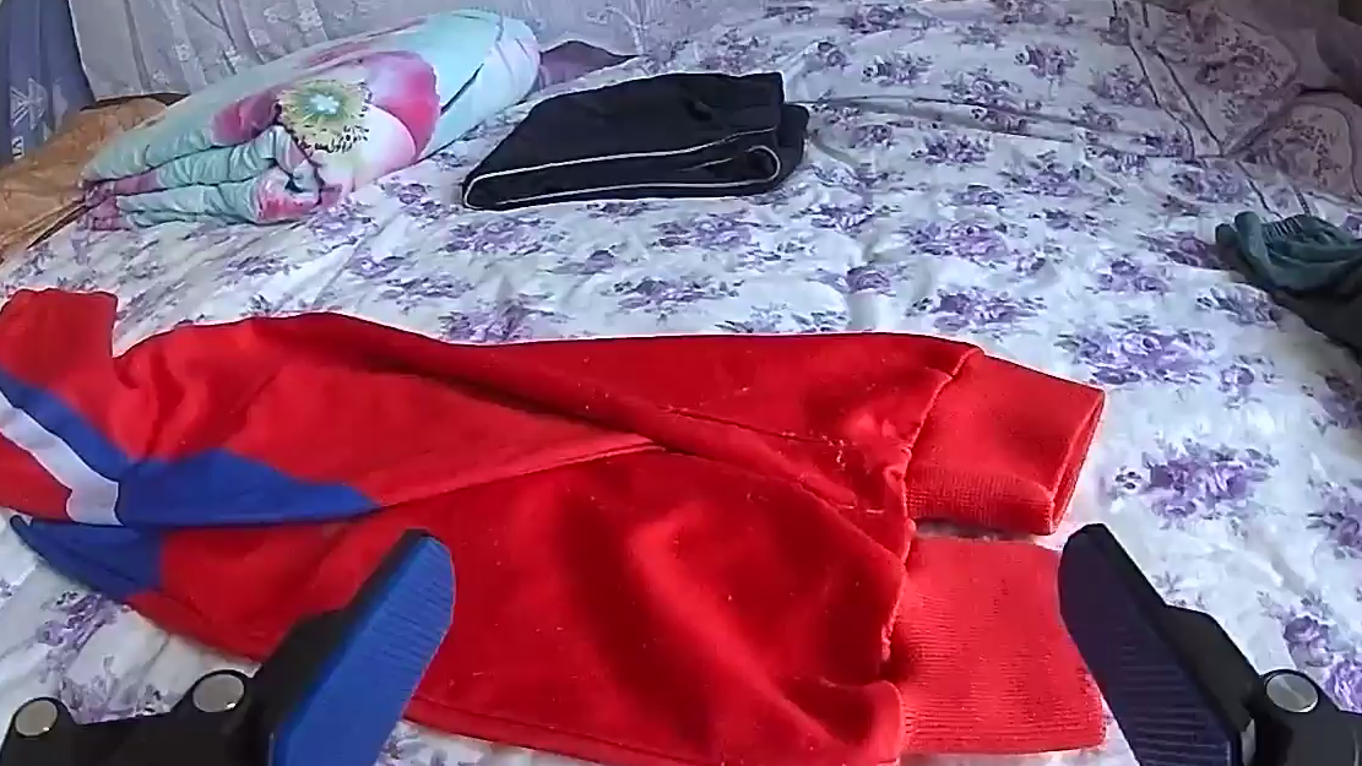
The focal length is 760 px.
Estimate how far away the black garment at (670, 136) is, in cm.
67.0
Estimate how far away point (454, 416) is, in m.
0.286
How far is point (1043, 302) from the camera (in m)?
0.374
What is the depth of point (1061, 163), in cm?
58.3
